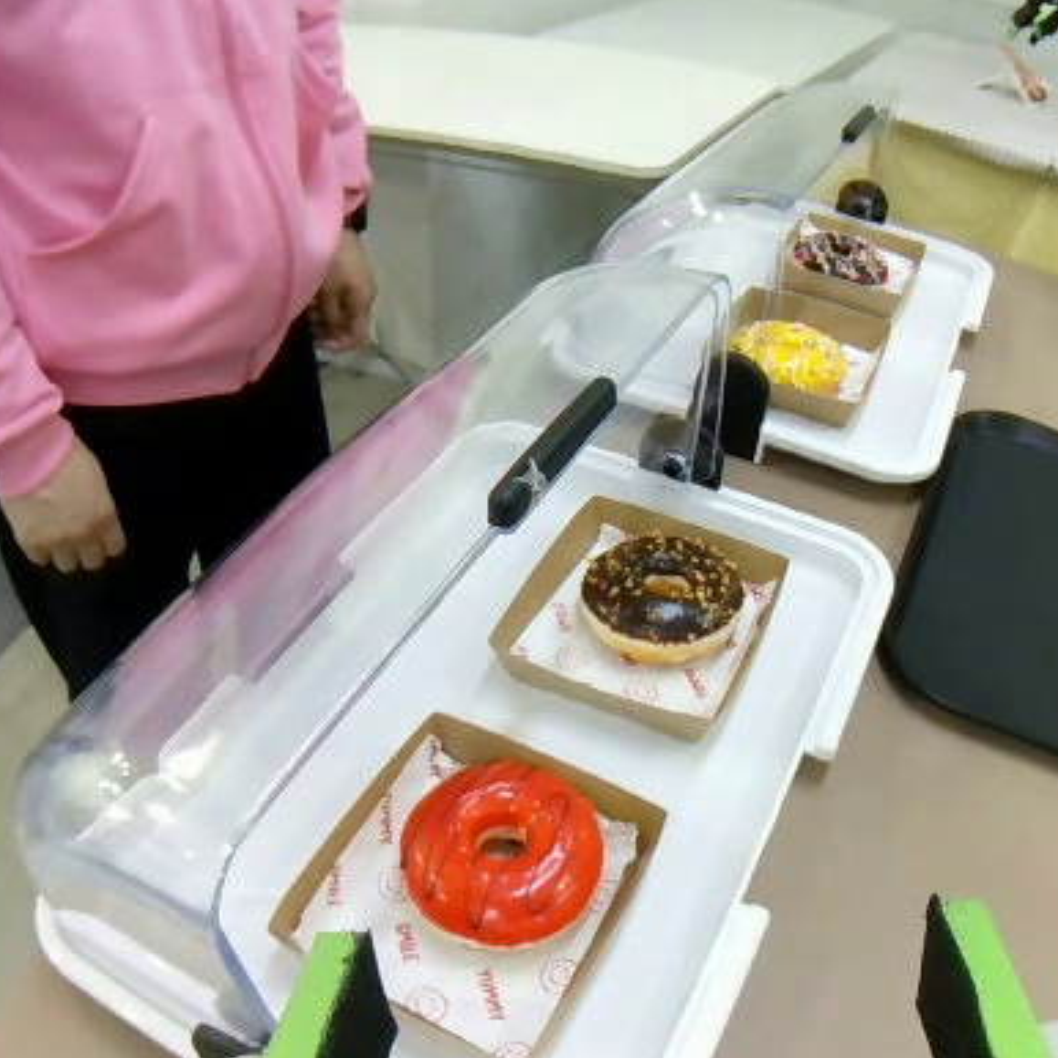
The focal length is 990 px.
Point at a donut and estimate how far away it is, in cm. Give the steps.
Location: (500, 845)
Edge pixels: (401, 855), (604, 855)
Apparent size = 604 − 401 = 203 px
Real size ≈ 9.3 cm
Distance = focal length × real size ÷ apparent size = 990 × 9.3 ÷ 203 = 45.4 cm
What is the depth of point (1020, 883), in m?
0.47
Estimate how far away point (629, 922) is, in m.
0.45
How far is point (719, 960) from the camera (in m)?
0.42
